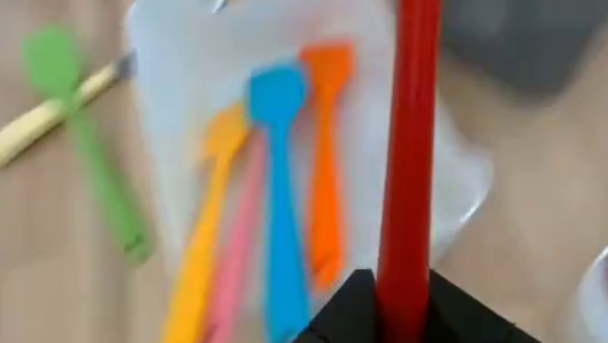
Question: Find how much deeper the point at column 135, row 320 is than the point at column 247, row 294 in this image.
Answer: approximately 4.0 in

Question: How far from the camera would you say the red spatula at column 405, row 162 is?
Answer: approximately 3.0 in

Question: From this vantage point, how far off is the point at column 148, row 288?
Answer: approximately 11.3 in

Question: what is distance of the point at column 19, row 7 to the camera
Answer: approximately 17.0 in

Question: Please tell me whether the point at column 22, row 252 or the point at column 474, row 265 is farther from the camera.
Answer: the point at column 22, row 252

